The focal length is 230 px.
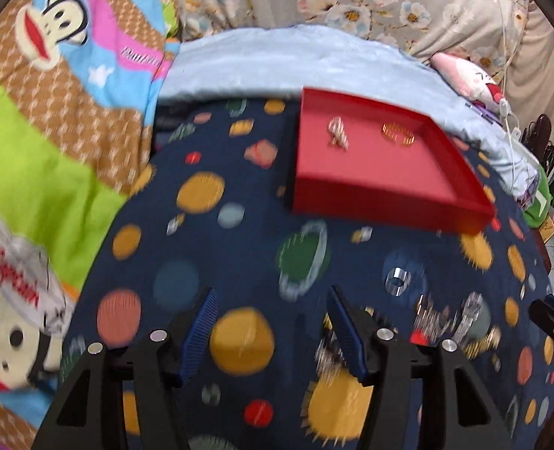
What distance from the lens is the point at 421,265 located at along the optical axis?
0.633 feet

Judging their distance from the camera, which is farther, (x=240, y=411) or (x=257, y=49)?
(x=257, y=49)

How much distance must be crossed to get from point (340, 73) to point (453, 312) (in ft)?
1.695

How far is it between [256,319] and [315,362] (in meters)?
0.054

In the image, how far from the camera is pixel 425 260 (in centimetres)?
19.6

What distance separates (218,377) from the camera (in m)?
0.132

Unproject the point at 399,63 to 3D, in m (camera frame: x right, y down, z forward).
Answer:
(0.550, -0.719, 0.731)

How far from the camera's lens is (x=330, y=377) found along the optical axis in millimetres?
135

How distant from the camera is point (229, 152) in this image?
0.283 m

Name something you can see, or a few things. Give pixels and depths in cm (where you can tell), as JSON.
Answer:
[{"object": "gold bracelet", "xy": [396, 129]}, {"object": "red tray", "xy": [383, 202], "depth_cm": 19.3}, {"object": "navy planet-print cloth", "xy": [233, 248], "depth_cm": 19.7}, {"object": "silver ring", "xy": [398, 278]}]

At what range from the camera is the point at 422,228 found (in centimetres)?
21.4

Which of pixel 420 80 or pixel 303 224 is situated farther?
pixel 420 80

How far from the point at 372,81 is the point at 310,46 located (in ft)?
1.296

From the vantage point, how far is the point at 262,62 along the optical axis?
1.476 ft

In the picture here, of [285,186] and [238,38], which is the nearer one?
[285,186]

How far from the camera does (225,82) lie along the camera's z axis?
0.358 m

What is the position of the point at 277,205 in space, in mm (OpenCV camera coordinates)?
(1, -19, 228)

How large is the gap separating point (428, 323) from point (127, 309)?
258 mm
